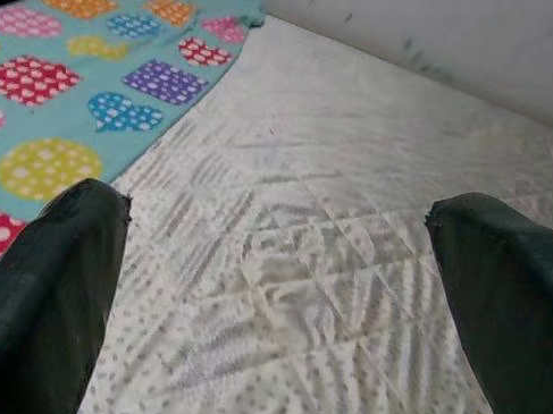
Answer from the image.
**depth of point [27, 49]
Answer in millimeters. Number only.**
801

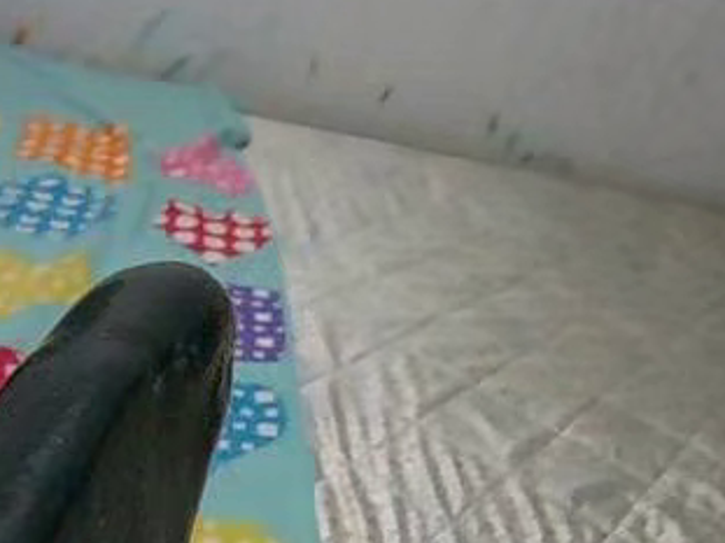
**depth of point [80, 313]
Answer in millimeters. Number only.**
90

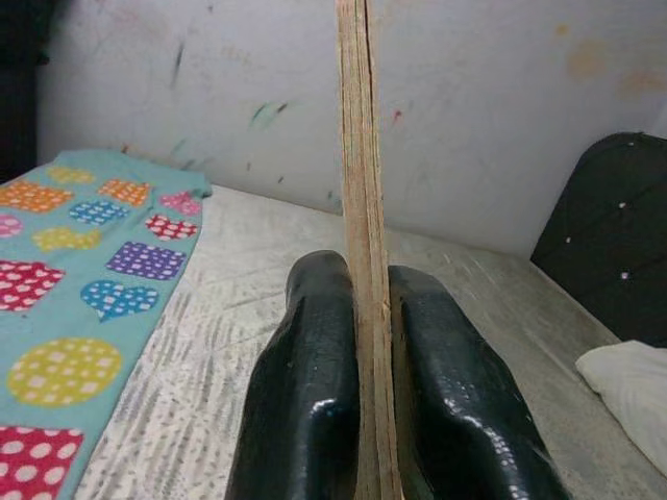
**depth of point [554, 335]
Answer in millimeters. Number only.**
1119

